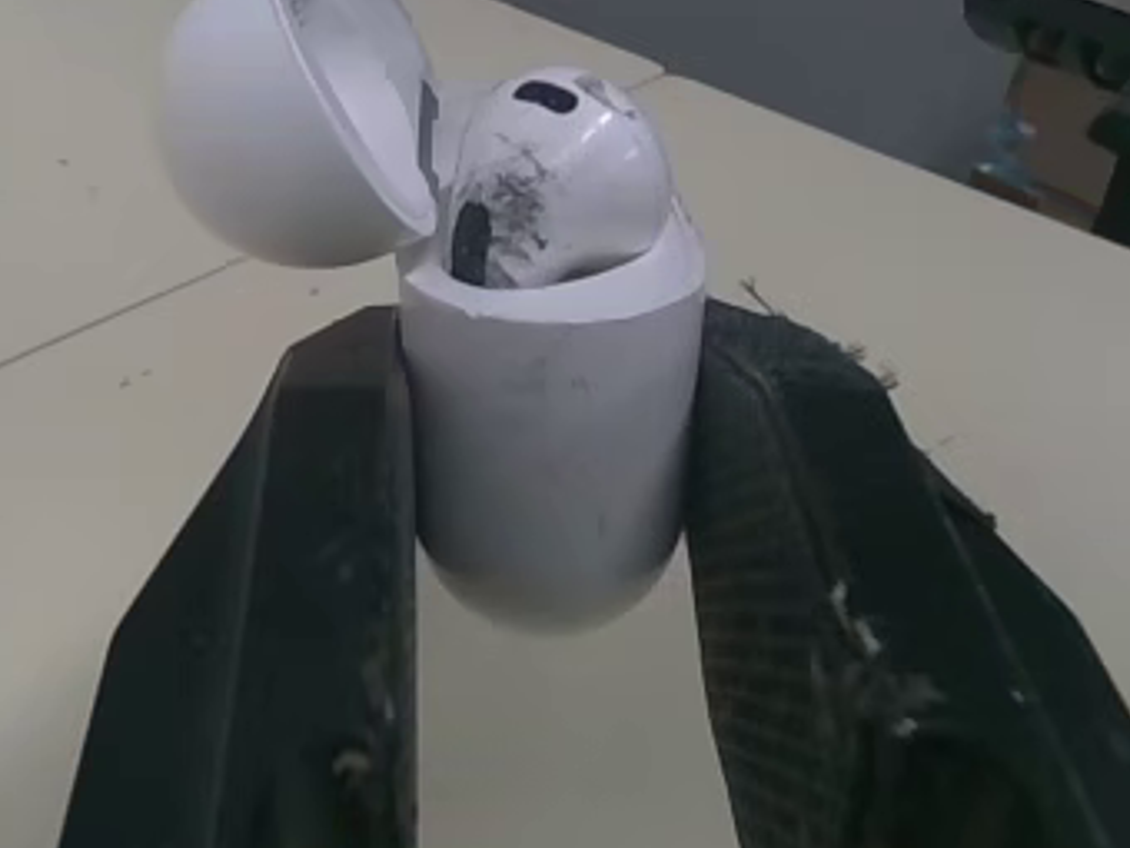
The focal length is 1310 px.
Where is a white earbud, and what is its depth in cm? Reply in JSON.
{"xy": [560, 197], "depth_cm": 7.9}
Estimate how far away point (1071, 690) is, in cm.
6.2
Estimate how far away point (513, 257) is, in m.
0.08
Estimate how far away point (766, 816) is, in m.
0.07
